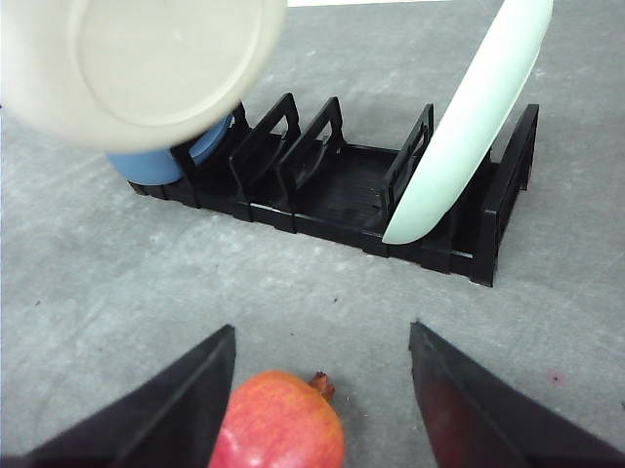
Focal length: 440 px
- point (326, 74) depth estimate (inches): 23.4
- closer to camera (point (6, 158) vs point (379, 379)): point (379, 379)
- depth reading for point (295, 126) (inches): 18.0
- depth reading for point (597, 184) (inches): 14.4
